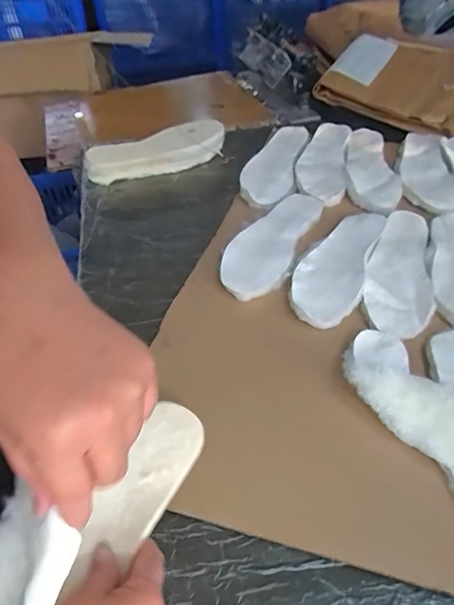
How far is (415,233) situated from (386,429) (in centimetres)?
34.2

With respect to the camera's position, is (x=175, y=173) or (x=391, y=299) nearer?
(x=391, y=299)

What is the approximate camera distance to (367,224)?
0.677m

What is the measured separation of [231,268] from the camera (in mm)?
601

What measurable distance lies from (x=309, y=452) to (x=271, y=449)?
0.053m

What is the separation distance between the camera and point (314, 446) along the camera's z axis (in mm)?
481

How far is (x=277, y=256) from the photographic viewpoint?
617 mm

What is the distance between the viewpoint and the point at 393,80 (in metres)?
1.049

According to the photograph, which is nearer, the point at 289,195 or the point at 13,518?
the point at 13,518

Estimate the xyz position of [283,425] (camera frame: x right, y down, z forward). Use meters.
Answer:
(0.070, 0.153, 0.510)

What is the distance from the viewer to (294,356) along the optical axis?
0.515m

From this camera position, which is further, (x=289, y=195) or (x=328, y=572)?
(x=289, y=195)

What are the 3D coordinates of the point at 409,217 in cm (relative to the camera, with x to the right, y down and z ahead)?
(27.6, -12.2, 67.9)

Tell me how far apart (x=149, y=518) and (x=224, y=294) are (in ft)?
1.112

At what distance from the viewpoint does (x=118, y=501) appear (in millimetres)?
311

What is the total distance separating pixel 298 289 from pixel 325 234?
15.2cm

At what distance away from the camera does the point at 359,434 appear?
1.444 feet

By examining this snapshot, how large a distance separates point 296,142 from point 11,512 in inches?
30.71

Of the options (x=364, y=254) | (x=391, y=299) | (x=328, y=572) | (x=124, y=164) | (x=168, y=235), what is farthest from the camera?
(x=124, y=164)

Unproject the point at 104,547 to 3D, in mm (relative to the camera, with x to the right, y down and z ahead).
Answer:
(-88, 176, 285)

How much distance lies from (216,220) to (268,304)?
9.02 inches

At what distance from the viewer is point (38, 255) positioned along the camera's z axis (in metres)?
0.253

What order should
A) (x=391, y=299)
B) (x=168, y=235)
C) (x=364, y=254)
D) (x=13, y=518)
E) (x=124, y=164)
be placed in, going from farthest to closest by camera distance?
(x=124, y=164)
(x=168, y=235)
(x=364, y=254)
(x=391, y=299)
(x=13, y=518)
